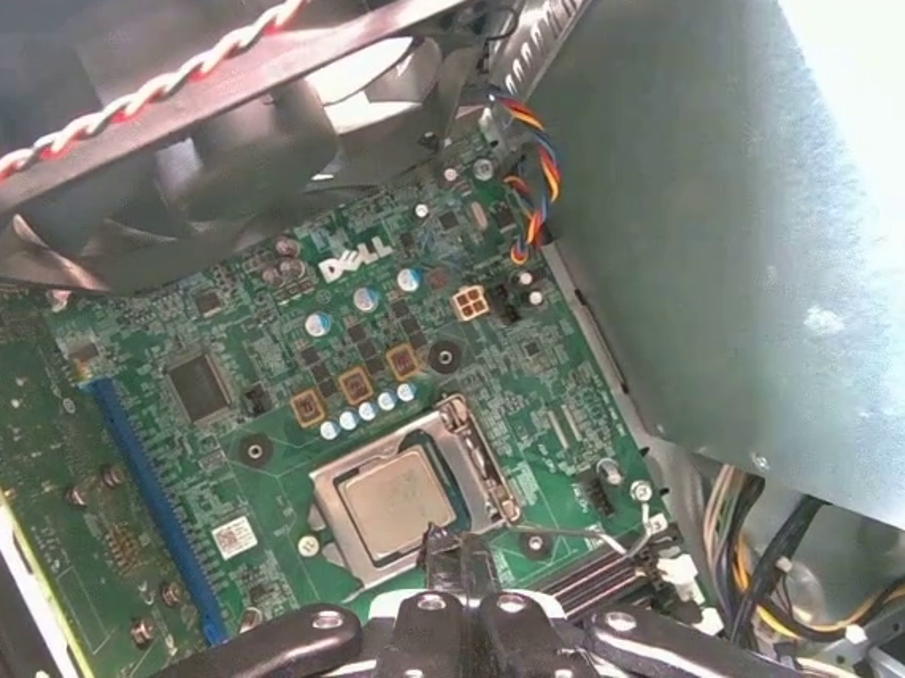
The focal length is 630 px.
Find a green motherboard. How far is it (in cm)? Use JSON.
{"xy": [364, 383], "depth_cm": 22.3}
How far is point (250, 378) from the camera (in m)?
0.23
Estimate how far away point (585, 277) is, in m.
0.23
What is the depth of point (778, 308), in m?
0.13
